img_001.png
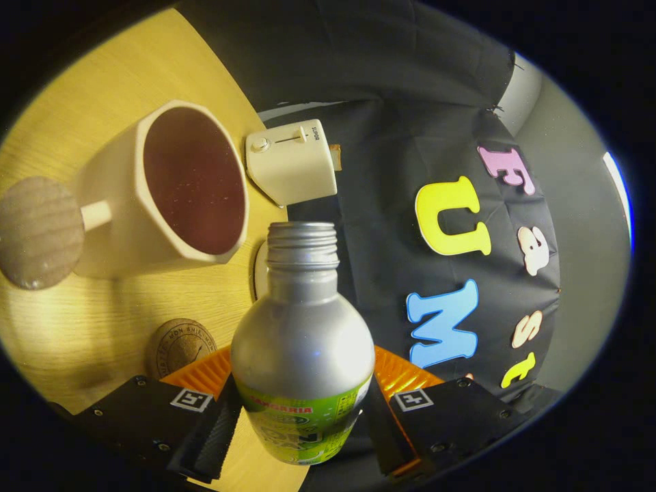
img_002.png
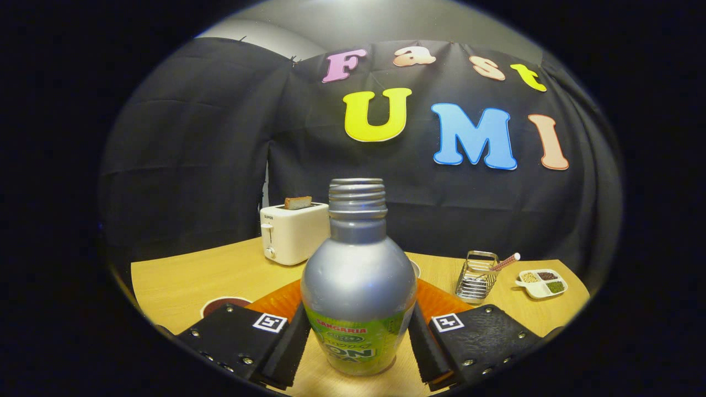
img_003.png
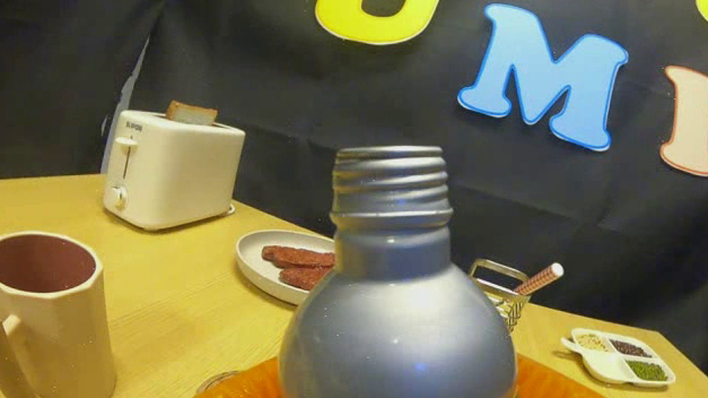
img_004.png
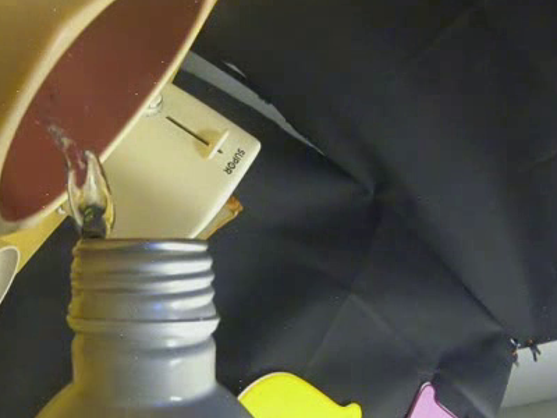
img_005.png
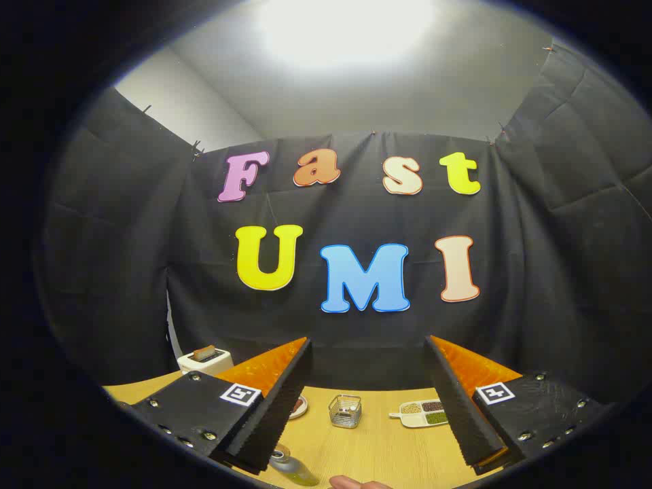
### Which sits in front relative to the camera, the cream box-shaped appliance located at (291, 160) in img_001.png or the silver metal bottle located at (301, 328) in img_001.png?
The silver metal bottle is closer.

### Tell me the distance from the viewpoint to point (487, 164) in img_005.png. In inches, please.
Point (487, 164) in img_005.png sits about 32.2 inches away.

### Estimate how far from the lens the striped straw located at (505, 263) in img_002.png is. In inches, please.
Roughly 7.7 inches from the viewpoint.

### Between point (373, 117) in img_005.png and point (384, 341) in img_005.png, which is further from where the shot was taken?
Point (373, 117) in img_005.png, it's more distant.

